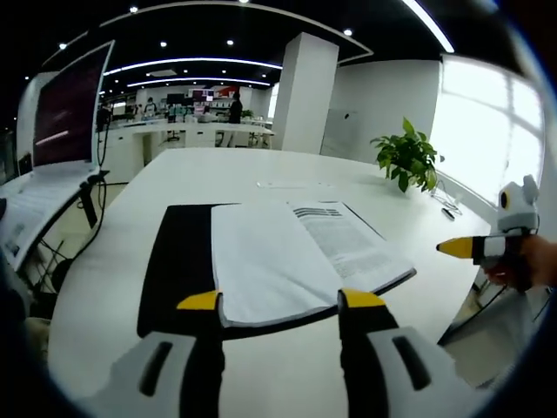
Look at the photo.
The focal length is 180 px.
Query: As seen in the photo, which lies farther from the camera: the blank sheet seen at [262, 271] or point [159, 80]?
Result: point [159, 80]
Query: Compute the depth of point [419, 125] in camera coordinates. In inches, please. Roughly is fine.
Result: 72 inches
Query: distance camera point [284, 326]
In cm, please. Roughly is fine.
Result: 19 centimeters
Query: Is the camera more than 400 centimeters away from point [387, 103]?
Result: no
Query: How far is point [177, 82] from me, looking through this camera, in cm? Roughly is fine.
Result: 474 centimeters
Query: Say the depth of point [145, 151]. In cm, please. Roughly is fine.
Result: 242 centimeters
